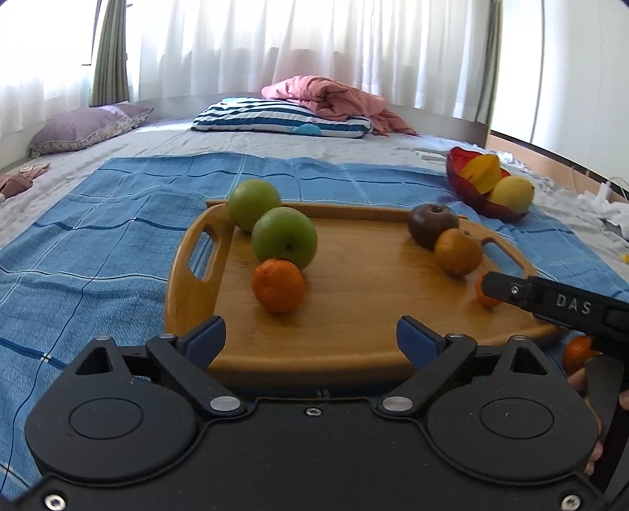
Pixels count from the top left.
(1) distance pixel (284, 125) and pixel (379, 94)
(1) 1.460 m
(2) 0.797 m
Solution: (2)
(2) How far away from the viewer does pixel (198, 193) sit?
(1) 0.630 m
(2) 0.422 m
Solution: (2)
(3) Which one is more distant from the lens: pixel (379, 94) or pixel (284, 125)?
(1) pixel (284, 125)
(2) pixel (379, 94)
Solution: (2)
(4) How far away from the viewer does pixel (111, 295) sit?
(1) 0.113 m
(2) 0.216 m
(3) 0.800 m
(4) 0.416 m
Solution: (2)
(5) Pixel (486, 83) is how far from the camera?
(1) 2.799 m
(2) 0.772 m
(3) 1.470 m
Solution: (3)
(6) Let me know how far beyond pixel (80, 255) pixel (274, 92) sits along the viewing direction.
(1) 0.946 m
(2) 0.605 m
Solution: (1)
